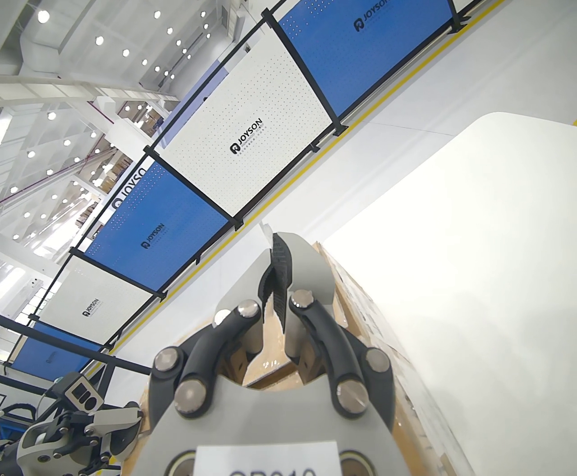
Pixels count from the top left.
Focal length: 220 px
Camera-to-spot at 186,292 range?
8.3 ft
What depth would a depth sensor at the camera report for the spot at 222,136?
6.5 ft
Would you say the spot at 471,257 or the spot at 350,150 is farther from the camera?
the spot at 350,150
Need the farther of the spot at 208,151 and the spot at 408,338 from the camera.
the spot at 208,151
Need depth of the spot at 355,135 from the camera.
6.5 ft
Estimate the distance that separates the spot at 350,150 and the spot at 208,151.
4.2 ft
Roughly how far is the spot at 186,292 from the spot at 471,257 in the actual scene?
8.8 ft
